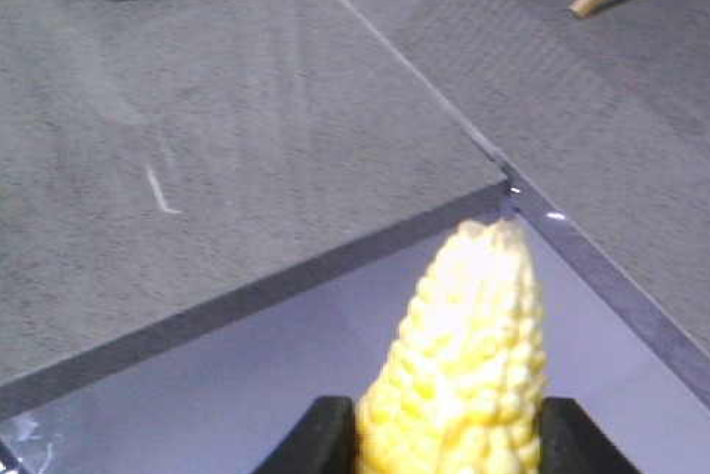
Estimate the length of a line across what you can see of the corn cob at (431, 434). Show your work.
True size ≈ 2.6 cm
Endpoints: (358, 434), (537, 434)
Apparent size = 537 − 358 = 179 px
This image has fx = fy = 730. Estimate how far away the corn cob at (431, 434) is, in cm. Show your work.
Distance = focal length × true size / apparent size = 730 × 2.6 / 179 = 10.6 cm
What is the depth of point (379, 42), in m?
0.80
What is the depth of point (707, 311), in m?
0.58
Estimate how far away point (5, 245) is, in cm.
58.9
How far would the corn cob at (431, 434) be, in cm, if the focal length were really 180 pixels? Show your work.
Distance = focal length × true size / apparent size = 180 × 2.6 / 179 = 2.6 cm
